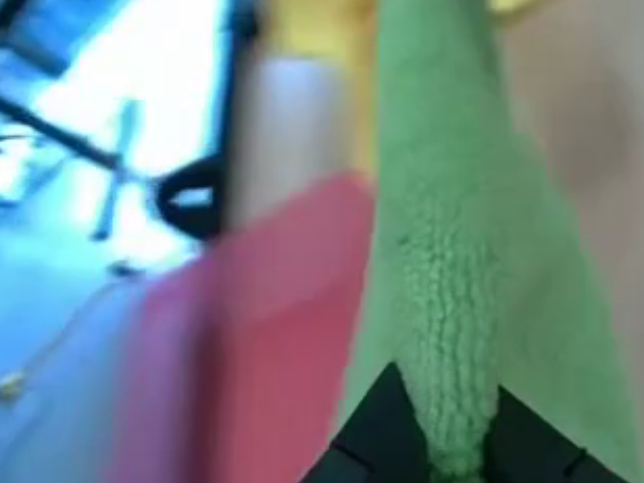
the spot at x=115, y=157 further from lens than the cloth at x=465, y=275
yes
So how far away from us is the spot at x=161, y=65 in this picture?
313.3 centimeters
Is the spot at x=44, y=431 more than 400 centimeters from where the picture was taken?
no
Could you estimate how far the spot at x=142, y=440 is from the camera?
37.9 centimeters
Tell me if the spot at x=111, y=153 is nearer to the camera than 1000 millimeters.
no
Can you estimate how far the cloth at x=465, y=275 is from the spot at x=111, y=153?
320.9 centimeters
